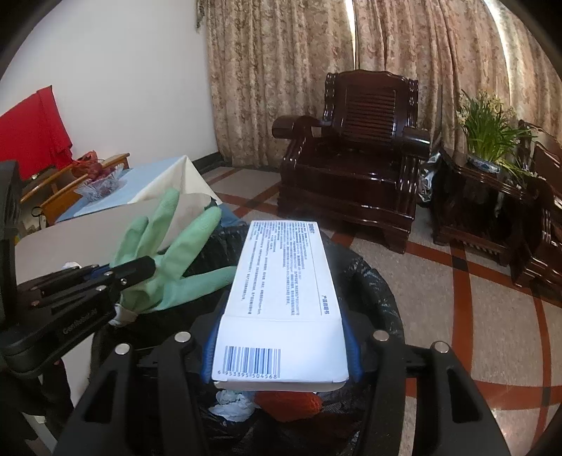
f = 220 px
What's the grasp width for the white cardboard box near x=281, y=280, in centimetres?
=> It's about 5.3 cm across.
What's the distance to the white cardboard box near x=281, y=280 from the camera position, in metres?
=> Its depth is about 0.111 m.
